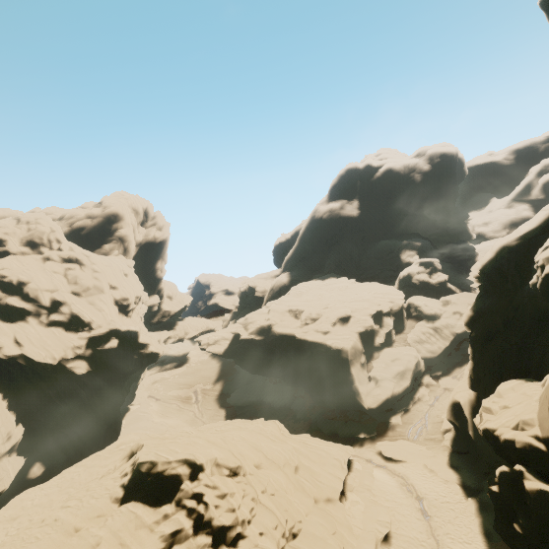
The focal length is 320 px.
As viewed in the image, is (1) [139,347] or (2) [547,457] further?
(1) [139,347]

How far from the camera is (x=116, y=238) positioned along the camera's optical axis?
7515 cm

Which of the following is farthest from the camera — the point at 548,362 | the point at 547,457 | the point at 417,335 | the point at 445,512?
the point at 417,335

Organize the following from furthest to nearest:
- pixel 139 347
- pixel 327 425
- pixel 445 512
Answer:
pixel 139 347 > pixel 327 425 > pixel 445 512

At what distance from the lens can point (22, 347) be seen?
43.2 metres

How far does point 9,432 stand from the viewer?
3728 centimetres

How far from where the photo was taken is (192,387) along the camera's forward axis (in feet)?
245

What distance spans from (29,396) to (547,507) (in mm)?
52398

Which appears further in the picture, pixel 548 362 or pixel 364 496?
pixel 364 496

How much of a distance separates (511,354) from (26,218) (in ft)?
253

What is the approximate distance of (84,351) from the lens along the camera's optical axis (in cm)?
4587

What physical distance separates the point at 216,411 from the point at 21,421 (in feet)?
109

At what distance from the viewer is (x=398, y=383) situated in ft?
129

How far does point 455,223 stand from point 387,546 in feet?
235

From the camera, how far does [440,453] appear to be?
101 ft

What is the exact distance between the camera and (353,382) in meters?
40.1

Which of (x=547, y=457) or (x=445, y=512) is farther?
(x=445, y=512)

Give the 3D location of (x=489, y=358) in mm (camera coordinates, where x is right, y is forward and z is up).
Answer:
(16989, 24032, -6608)

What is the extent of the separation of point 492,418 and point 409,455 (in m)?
18.0

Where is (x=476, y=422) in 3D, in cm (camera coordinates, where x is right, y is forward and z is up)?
(1434, 2153, -1046)

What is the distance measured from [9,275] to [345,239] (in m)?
65.1

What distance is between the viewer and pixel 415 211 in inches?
3039

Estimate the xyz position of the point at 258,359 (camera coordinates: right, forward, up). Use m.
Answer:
(-2.46, 52.56, -14.19)
